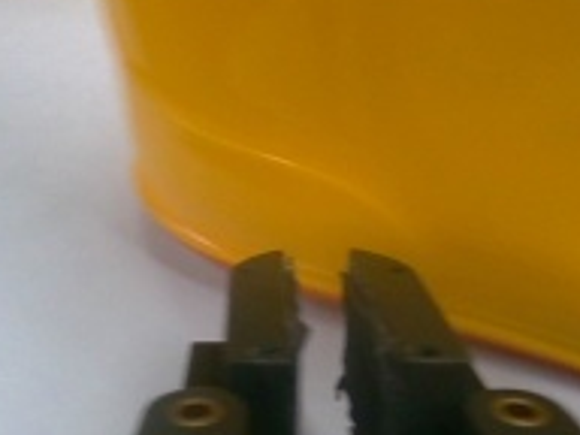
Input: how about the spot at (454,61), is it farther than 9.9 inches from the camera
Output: No.
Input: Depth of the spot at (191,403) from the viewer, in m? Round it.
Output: 0.07 meters.
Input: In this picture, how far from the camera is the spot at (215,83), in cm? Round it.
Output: 13 centimeters.
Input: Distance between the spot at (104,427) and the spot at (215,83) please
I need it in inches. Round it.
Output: 3 inches.
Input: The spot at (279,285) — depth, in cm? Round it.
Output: 10 centimeters.
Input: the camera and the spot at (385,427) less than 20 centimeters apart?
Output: Yes.
